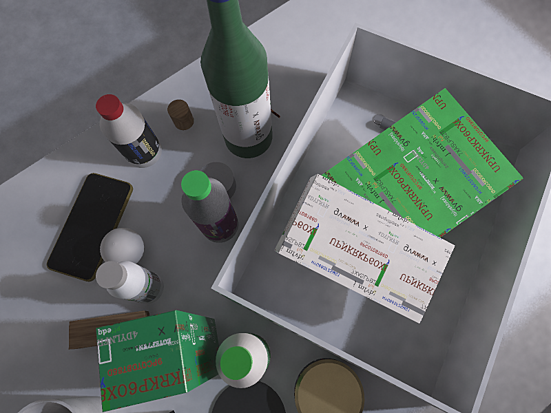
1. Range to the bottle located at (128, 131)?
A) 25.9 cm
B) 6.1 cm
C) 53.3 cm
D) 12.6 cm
C
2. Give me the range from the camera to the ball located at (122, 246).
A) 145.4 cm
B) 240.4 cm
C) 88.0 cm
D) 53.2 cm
D
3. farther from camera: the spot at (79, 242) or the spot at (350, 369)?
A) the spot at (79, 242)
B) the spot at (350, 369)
A
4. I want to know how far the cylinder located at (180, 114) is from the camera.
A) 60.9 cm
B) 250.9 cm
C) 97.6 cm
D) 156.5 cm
A
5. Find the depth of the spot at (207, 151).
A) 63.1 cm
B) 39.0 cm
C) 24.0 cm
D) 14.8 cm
A
